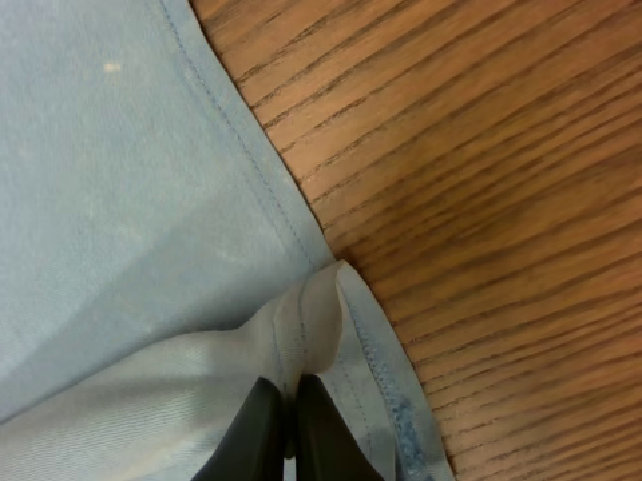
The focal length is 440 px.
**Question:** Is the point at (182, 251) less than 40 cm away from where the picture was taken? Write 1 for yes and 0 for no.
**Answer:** 1

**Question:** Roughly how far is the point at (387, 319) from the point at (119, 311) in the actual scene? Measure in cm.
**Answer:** 11 cm

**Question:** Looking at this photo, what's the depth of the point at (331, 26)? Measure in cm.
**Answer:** 15 cm

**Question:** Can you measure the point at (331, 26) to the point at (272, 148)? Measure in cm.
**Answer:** 5 cm

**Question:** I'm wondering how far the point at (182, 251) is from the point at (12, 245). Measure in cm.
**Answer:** 7 cm

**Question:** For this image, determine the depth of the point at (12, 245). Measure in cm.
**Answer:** 17 cm

